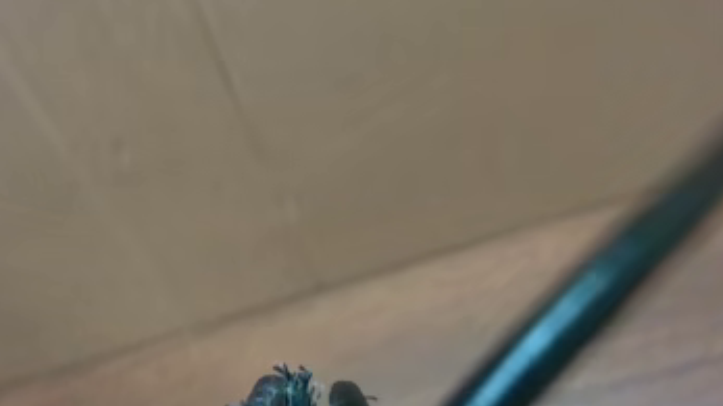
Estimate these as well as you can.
Q: Which of pixel <207, 330> and pixel <663, 15> is at the greater distance from the camera?
A: pixel <207, 330>
Q: What depth would a depth sensor at the camera report for pixel <240, 167> in centimetres? Digits only.
A: 54.4
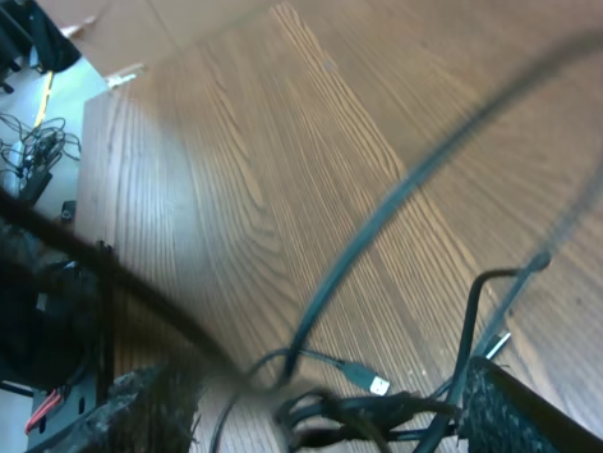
Q: Which of pixel <353, 349> and pixel <410, 111> is at the greater distance from the camera?
A: pixel <410, 111>
Q: What depth would a depth sensor at the camera report for pixel <170, 155> in centimetres? Digits only.
A: 61.5
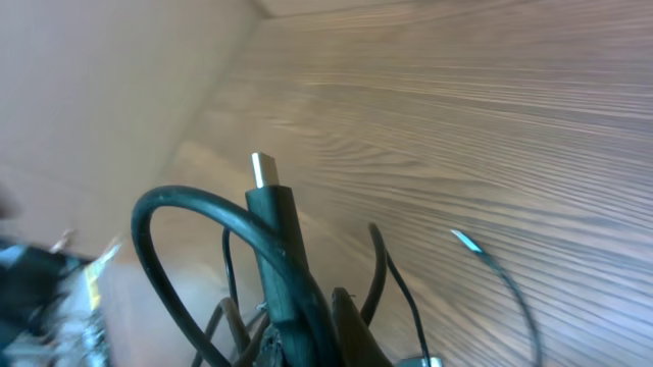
Q: Which of pixel <570, 313> and pixel <74, 318> is at the greater distance from the camera?
A: pixel <74, 318>
Q: What depth would a depth sensor at the camera report for pixel <149, 168> in centimetres? Digits only.
A: 83.2
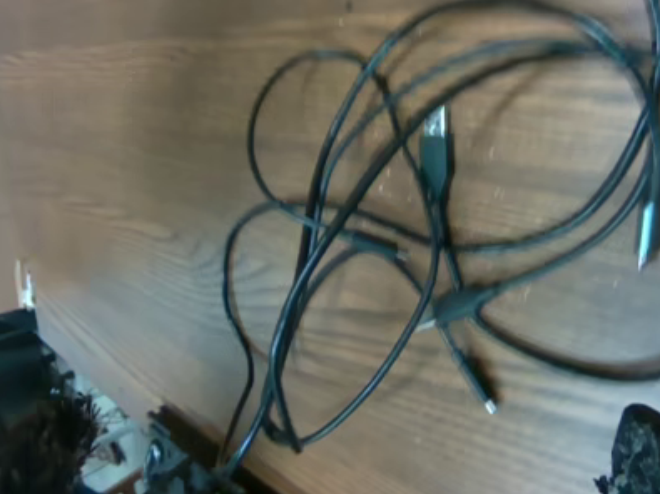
Q: Which of pixel <9, 109> and pixel <206, 9> is at the greater distance from the camera?
A: pixel <9, 109>
Q: What depth would a depth sensor at the camera report for pixel <513, 122> in centimetres? Digits only.
A: 24.2
